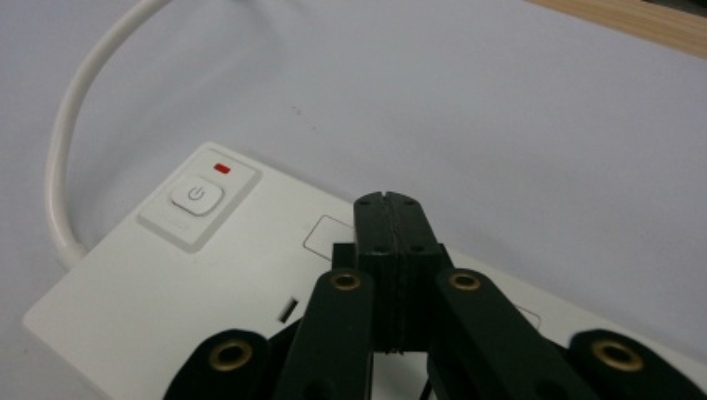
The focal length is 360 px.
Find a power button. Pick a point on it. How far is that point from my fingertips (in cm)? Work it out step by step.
Where the fingertips would meet: pixel (381, 220), depth: about 11.2 cm
Power button: pixel (197, 195), depth: about 12.8 cm
Ahead = object depth - fingertip depth = 12.8 - 11.2 = 1.6 cm
Right of the fingertips: about -6.4 cm
Down from the fingertips: about -0.8 cm
Straight-line distance = sqrt(ahead^2 + right^2 + down^2) = sqrt(1.6^2 + (-6.4)^2 + (-0.8)^2) = 6.6 cm
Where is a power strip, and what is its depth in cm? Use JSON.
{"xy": [207, 265], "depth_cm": 11.5}
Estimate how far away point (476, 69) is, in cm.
20.8
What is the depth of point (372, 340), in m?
0.061
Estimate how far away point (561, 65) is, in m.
0.208
